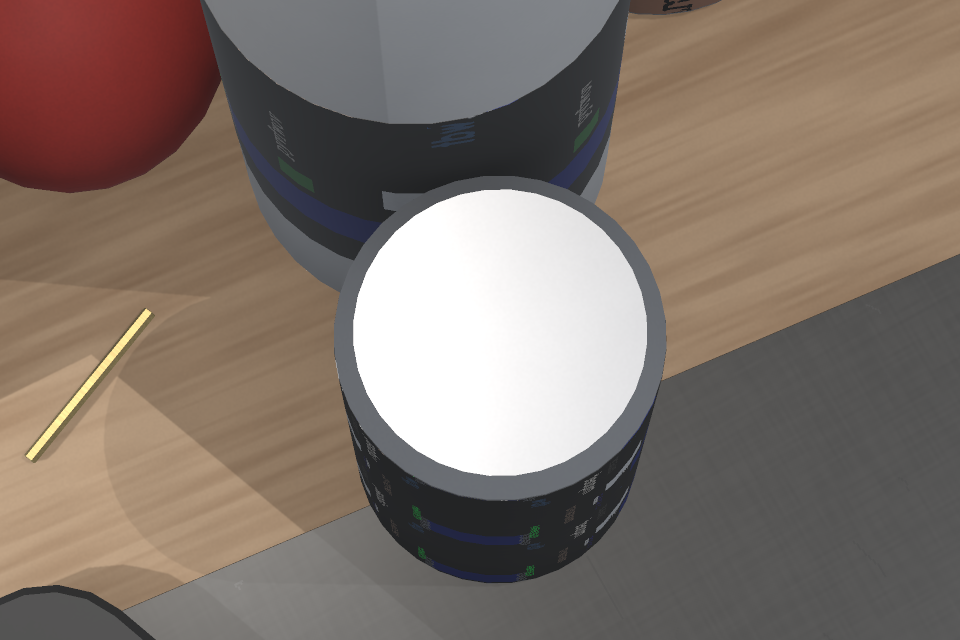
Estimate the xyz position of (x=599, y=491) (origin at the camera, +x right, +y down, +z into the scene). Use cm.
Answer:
(2.5, 3.5, 62.4)

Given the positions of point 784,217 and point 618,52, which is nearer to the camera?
point 618,52

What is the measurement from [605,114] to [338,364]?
93 mm

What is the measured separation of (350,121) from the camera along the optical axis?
0.57m

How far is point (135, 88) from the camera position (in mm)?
674

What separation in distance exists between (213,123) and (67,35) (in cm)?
7.2

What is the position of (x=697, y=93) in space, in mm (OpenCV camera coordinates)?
(53, -55, 733)

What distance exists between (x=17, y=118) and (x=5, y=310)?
66 mm

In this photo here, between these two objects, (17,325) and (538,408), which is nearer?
(538,408)

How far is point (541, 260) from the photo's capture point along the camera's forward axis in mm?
598

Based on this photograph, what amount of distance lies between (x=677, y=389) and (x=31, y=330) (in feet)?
0.51

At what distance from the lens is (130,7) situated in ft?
2.20

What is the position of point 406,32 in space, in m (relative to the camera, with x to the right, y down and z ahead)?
(-0.013, -0.049, 0.518)

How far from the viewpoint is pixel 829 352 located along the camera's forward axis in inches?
28.33

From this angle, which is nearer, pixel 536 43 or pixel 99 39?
pixel 536 43

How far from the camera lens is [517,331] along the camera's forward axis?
59.5 cm

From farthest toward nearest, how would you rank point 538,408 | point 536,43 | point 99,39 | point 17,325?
point 17,325, point 99,39, point 538,408, point 536,43

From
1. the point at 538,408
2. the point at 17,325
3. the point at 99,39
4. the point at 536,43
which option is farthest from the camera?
the point at 17,325

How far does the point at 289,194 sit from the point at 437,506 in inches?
3.35

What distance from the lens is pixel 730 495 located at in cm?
71.2

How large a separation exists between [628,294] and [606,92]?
0.180 ft

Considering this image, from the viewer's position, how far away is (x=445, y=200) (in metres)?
0.60

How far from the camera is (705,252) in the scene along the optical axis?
724 millimetres
